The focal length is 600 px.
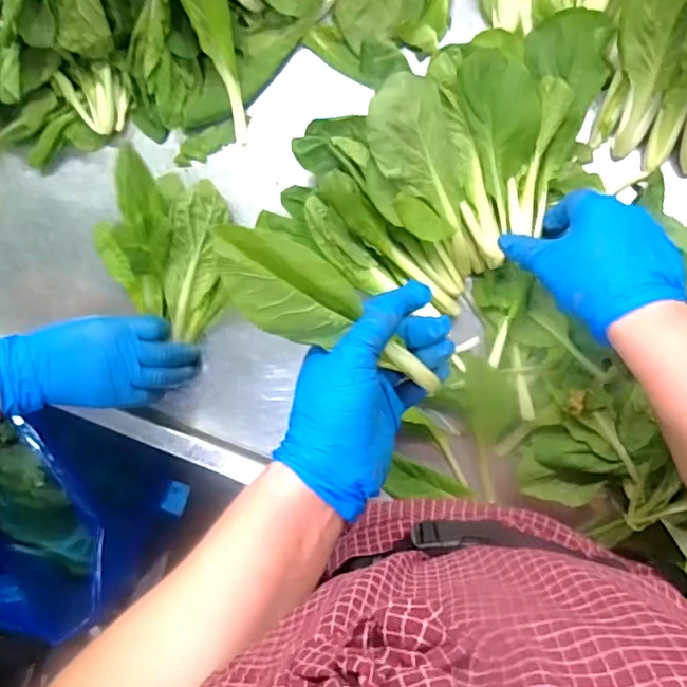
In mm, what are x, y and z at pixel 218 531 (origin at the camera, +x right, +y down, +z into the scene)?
(-68, 101, 322)

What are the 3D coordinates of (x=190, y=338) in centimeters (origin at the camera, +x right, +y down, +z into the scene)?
(-14.0, -0.4, 54.7)

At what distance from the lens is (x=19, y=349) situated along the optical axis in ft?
1.564

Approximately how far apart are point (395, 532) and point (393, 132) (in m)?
0.290

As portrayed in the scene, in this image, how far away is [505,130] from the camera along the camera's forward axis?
458 mm

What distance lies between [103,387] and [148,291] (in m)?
0.092

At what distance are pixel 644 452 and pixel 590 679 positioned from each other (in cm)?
27.7

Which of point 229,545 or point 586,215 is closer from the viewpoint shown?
point 229,545

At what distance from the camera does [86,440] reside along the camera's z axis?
2.503ft

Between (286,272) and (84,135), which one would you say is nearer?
(286,272)

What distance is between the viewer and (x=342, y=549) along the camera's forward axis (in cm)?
39.6

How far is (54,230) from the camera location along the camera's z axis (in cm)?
58.9

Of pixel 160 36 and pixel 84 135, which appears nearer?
pixel 160 36

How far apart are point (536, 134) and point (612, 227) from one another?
4.55 inches

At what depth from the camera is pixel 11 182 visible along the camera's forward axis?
60.1cm

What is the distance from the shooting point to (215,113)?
0.560m

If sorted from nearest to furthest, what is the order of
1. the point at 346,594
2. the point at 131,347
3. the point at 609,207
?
the point at 346,594 < the point at 609,207 < the point at 131,347

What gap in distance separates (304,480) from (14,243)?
1.431 feet

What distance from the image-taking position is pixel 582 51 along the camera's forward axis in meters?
0.469

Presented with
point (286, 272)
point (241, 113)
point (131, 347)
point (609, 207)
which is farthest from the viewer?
point (241, 113)

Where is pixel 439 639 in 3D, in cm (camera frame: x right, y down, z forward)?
(3.4, 10.6, 21.2)

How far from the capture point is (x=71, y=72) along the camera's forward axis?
55.9 centimetres

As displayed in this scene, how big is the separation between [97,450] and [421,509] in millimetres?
516
